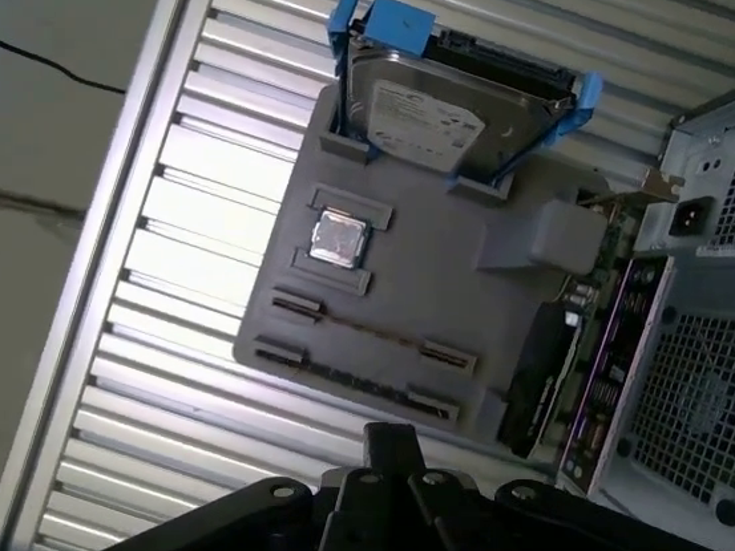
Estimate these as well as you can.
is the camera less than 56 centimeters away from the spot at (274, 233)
Yes.
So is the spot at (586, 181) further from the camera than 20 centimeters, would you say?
Yes.
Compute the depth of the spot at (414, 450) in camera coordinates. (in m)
0.137 meters, roughly.
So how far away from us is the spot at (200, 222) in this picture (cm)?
About 37.0 centimeters from the camera.
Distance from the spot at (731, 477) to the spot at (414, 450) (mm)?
Just about 179 millimeters.
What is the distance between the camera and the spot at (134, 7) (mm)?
Maybe 1152 millimeters.
